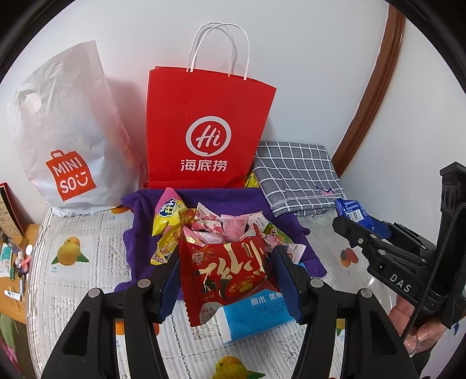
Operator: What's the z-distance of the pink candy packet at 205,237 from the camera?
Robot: approx. 25.7cm
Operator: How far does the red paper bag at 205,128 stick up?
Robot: approx. 26.5cm
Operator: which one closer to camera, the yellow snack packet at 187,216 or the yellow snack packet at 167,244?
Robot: the yellow snack packet at 167,244
